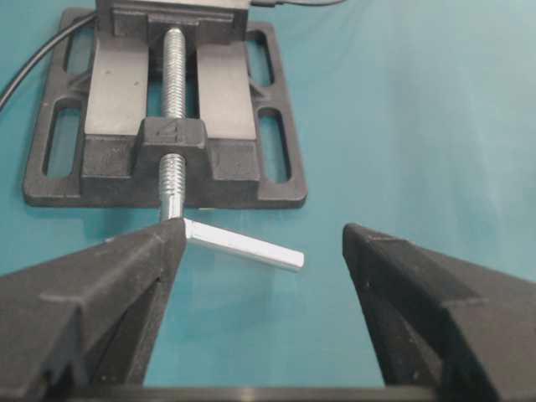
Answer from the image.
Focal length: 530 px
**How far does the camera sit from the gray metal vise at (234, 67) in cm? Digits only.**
37.0

